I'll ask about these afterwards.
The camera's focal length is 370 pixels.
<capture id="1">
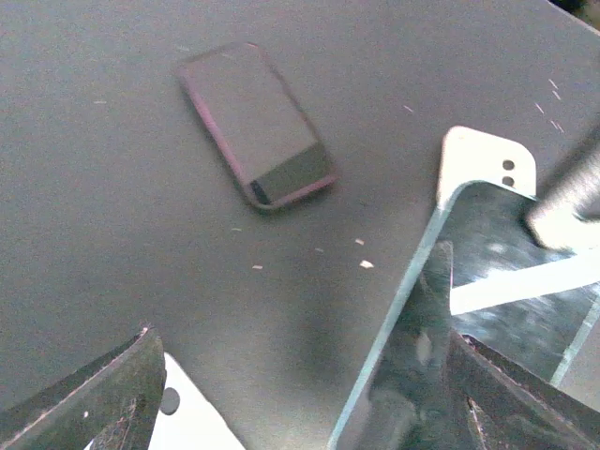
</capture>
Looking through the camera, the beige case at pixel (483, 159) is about 12.4 inches away.
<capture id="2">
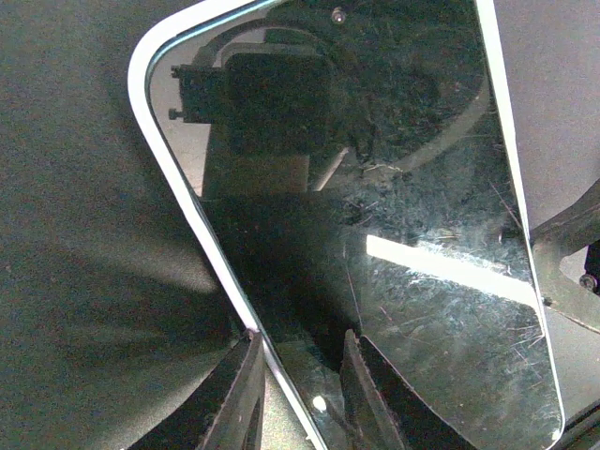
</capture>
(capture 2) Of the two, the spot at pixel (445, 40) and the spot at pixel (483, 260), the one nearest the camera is the spot at pixel (445, 40).
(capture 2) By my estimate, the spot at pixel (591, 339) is 10.2 inches from the camera.
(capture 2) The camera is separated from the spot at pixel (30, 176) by 3.1 inches.
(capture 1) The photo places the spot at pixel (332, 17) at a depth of 14.2 inches.
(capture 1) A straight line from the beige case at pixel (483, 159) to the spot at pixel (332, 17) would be 7.9 inches long.
